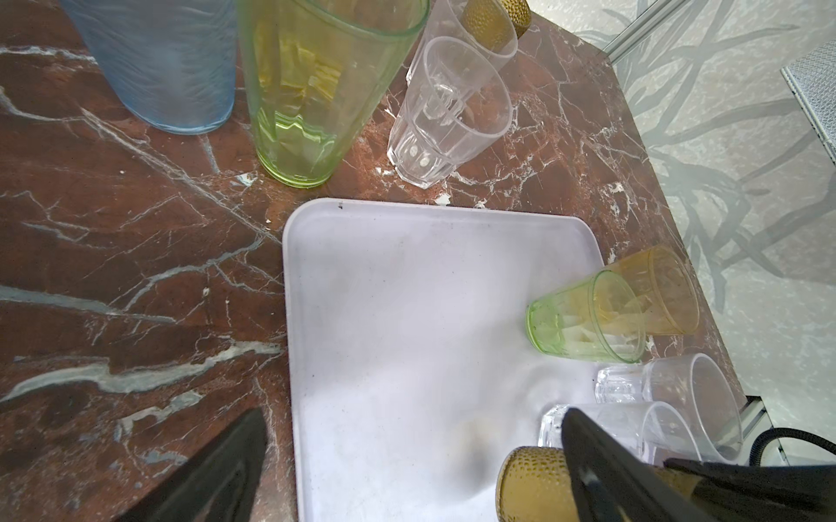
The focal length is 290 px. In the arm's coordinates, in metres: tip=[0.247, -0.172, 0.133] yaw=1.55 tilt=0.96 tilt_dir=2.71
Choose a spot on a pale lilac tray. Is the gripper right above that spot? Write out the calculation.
Pale lilac tray: pixel (385, 316)
Where the gripper would land: (325, 405)
Error right in the picture ≈ 0.039 m
Error up in the picture ≈ 0.058 m
Picture right, in the arm's axes = (cos(yaw), sin(yaw)) = (cos(1.55), sin(1.55)) = (0.021, 1.000)
Picture up, in the arm's axes = (-sin(yaw), cos(yaw)) = (-1.000, 0.021)
Move = error right · picture right + error up · picture up = 0.039 · (0.021, 1.000) + 0.058 · (-1.000, 0.021) = (-0.057, 0.040) m
Target = tip + move = (0.247, -0.172) + (-0.057, 0.040) = (0.190, -0.132) m
Length of the move = √((-0.057)² + 0.040²) = 0.070 m
Lined up (within 0.02 m)? 0.070 ≥ 0.02, so no
